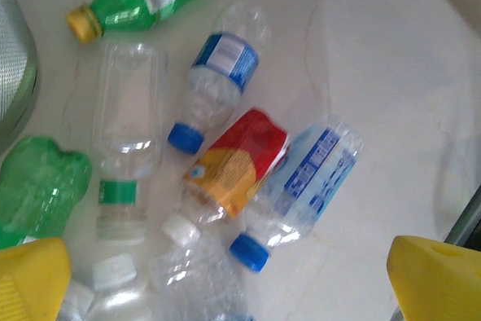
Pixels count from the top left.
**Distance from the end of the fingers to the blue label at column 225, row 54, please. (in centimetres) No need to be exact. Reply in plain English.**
Right now, the blue label at column 225, row 54 is 23 cm from the gripper tips.

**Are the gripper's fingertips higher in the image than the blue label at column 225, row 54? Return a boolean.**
False.

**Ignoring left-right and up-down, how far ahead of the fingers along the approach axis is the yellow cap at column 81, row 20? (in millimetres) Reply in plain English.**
In the gripper's forward direction, the gap from the tips to the yellow cap at column 81, row 20 measures 224 mm.

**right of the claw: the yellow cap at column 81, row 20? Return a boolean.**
false

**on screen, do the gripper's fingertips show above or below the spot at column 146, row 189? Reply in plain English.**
The gripper's fingertips appear below the spot at column 146, row 189 in the frame.

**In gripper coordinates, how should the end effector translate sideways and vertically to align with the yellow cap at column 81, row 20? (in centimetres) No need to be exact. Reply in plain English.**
To center the yellow cap at column 81, row 20 on the tool axis, the gripper moves 13 cm to the left and 4 cm up.

